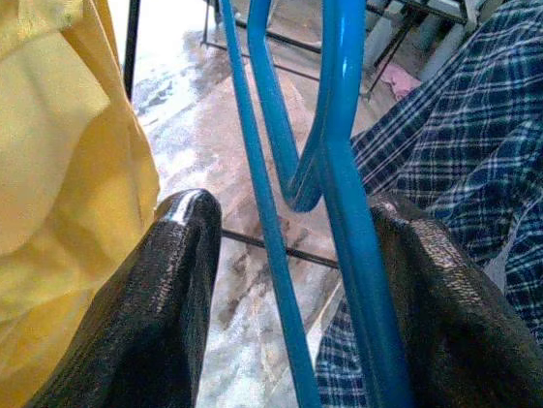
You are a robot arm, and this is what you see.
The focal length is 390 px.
Let me know the depth of the spot at pixel [291, 189]. In cm, please.
Answer:
12 cm
Is the distance from the camera to the spot at pixel [159, 113] greater than the distance to the spot at pixel [342, 236]?
Answer:
yes
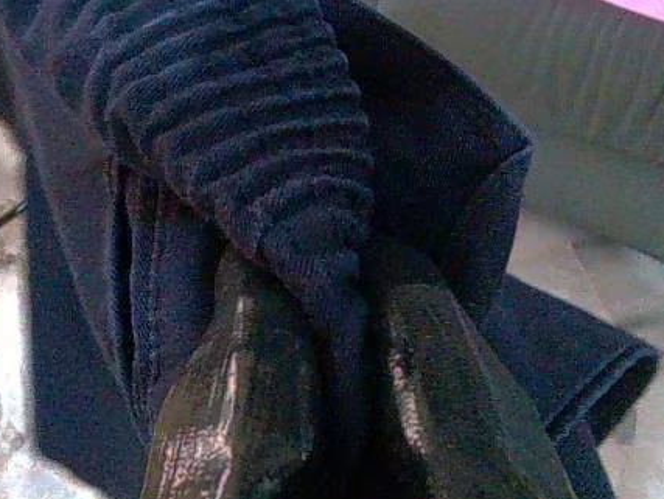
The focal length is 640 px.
Let me know the depth of the spot at pixel [302, 27]. In cm, please.
Answer:
8 cm
Is the distance from the camera to the spot at pixel [501, 38] greater than the distance to the spot at pixel [282, 355]?
Answer:
yes
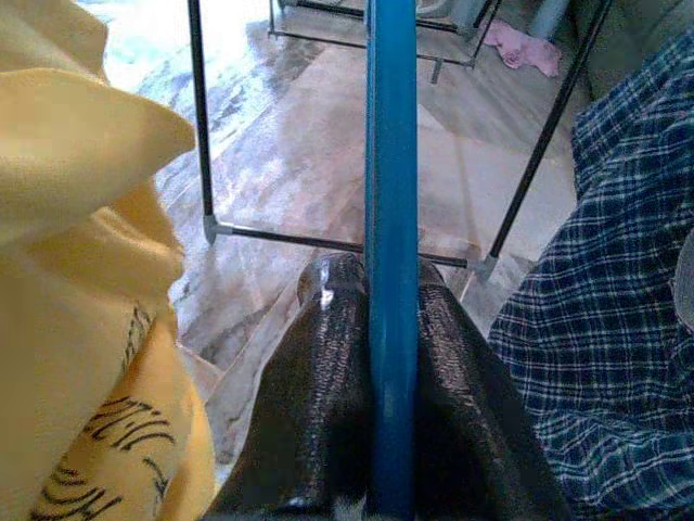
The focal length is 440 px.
Let me know the depth of the spot at pixel [612, 241]. In cm, please.
Answer:
27 cm
Is the distance from the camera to the spot at pixel [402, 103] greater than the distance to the spot at pixel [219, 105]?
Answer:
no
